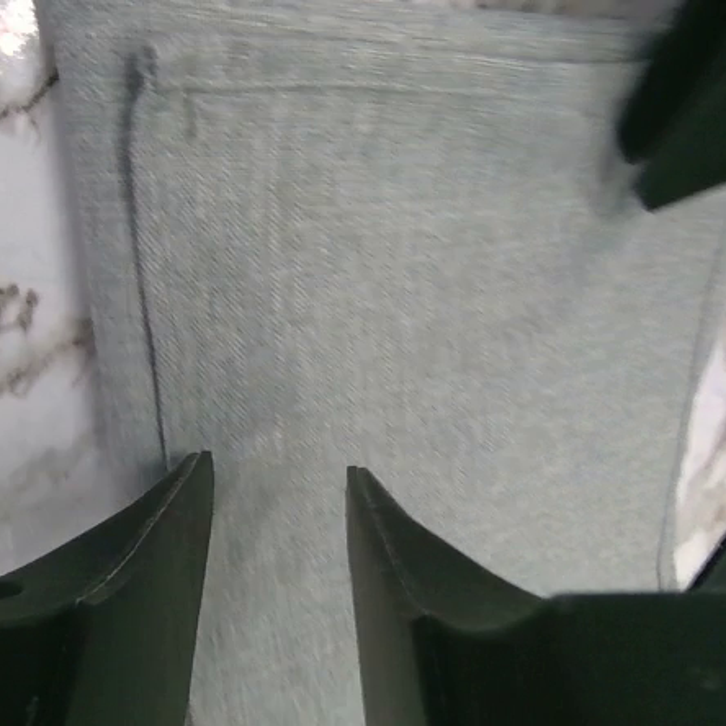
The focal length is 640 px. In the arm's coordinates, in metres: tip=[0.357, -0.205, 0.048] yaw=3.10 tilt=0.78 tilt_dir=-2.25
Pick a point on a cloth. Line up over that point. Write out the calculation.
Cloth: pixel (363, 252)
Spot straight below the gripper: (230, 447)
Offset right in the image ≈ 0.040 m
Offset up in the image ≈ 0.050 m
Image right, in the arm's axes = (cos(yaw), sin(yaw)) = (cos(3.10), sin(3.10)) = (-0.999, 0.042)
Image up, in the arm's axes = (-sin(yaw), cos(yaw)) = (-0.042, -0.999)
Move = offset right × image right + offset up × image up = 0.040 × (-0.999, 0.042) + 0.050 × (-0.042, -0.999) = (-0.042, -0.048) m
New position = tip + move = (0.357, -0.205) + (-0.042, -0.048) = (0.315, -0.253) m
Length of the move = √((-0.042)² + (-0.048)²) = 0.064 m
Lined up before the move (within 0.02 m)? 0.064 ≥ 0.02, so no
